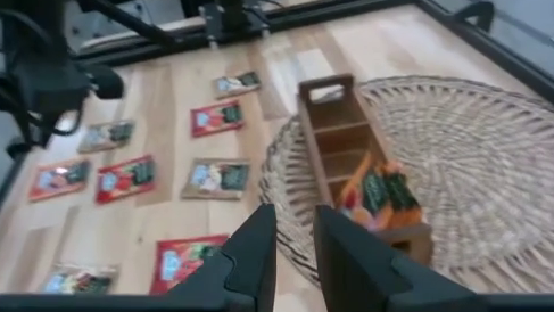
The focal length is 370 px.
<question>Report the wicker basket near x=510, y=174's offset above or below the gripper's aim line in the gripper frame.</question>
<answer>down by 4.0 inches</answer>
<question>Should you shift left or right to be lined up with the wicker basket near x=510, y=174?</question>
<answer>right</answer>
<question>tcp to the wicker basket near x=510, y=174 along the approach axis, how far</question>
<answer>10.1 inches</answer>
